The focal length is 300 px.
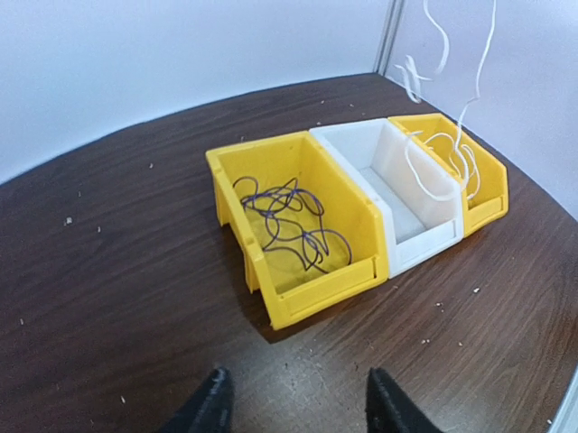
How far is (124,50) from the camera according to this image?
1.253ft

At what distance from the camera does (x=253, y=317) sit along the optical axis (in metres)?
0.268

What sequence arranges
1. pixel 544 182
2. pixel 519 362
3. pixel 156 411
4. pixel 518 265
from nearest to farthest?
pixel 156 411 < pixel 519 362 < pixel 518 265 < pixel 544 182

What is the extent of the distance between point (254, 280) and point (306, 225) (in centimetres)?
10.5

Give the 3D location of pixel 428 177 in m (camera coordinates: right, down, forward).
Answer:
(0.156, -0.057, 0.335)

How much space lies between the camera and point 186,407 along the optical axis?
66 mm

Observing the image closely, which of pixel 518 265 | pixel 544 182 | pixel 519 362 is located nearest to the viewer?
pixel 519 362

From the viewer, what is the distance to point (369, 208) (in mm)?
264

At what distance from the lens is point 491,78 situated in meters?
0.516

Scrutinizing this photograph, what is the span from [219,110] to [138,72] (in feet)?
0.531

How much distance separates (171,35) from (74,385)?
51.2 cm

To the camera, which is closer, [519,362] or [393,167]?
[519,362]

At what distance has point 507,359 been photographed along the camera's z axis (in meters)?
0.252

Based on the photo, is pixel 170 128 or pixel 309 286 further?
pixel 170 128

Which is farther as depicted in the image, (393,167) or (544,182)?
(544,182)

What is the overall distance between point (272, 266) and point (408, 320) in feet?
0.487

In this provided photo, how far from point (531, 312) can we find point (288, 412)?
31.3 centimetres

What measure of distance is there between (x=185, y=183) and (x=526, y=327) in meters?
0.464

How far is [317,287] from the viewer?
24.8 cm

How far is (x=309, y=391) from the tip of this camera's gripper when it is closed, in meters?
0.160

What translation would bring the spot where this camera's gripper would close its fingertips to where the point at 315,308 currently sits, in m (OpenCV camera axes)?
(0.015, 0.016, 0.154)

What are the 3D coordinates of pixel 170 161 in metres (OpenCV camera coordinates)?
(-0.179, -0.090, 0.399)

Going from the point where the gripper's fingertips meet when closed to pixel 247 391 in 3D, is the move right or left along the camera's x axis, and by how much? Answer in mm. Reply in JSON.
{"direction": "left", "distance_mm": 42}

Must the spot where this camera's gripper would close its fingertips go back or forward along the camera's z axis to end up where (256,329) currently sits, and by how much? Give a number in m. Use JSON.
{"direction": "forward", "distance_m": 0.167}

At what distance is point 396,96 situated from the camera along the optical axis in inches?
24.95

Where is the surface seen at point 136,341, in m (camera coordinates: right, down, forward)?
(-0.145, 0.105, 0.236)

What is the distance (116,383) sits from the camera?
8.15 inches
